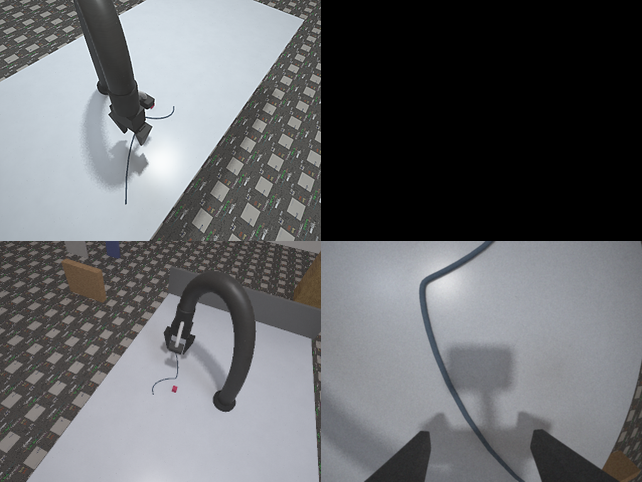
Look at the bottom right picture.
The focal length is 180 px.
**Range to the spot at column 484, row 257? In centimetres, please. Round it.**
Roughly 13 cm.

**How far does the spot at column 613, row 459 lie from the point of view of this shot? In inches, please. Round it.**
The camera is 51 in from the spot at column 613, row 459.

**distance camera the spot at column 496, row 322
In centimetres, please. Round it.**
Close to 15 cm.

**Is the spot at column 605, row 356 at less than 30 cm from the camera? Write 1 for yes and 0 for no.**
1

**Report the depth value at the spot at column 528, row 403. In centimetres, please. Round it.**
17 cm, roughly.

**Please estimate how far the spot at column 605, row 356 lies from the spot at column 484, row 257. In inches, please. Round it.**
Just about 6 in.

